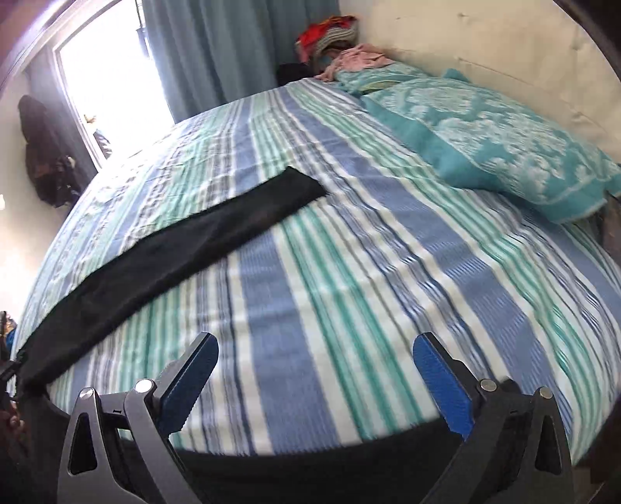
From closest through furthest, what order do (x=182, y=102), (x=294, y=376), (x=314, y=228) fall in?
1. (x=294, y=376)
2. (x=314, y=228)
3. (x=182, y=102)

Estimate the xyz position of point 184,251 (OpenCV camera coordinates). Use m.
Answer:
(-0.203, -0.024, 0.338)

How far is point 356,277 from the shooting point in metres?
0.26

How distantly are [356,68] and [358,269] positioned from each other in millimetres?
1098

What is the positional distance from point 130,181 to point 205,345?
93.0 centimetres

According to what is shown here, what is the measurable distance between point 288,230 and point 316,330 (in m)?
0.16

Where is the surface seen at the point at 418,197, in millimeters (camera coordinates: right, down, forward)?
(156, -102, 322)

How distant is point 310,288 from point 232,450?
0.606 ft

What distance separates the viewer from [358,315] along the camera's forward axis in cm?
22.6

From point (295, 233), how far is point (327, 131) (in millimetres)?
389

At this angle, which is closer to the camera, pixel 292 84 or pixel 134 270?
pixel 134 270

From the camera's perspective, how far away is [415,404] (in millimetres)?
159

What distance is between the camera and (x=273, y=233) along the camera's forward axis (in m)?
0.33

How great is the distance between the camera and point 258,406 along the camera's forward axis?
0.18 m

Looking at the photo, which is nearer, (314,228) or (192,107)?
(314,228)

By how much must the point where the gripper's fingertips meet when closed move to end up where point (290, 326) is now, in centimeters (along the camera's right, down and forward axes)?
(-2.4, 2.3, 10.3)

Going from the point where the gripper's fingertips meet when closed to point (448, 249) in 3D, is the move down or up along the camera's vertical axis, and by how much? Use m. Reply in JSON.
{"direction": "up", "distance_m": 0.057}

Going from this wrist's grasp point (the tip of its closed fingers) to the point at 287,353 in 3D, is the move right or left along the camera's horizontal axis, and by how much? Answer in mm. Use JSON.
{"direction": "left", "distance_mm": 26}

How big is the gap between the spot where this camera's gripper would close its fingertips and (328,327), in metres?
0.10

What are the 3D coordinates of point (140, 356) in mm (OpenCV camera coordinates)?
(-217, 112, 226)

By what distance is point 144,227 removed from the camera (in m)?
0.41

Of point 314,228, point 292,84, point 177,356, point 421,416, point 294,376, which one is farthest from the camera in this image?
point 292,84

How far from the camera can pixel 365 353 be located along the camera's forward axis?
7.83 inches

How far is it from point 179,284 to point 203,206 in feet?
0.64

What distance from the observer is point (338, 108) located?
0.66 metres

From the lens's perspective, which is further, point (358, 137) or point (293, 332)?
point (358, 137)

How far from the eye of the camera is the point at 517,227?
0.25 meters
